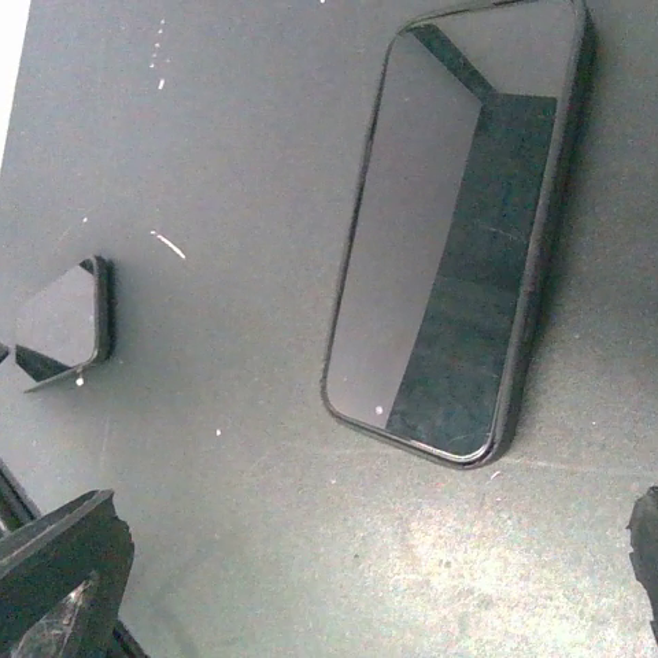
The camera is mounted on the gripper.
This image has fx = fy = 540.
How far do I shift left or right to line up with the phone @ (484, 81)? right 0.034 m
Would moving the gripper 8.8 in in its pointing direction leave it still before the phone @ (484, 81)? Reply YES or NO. NO
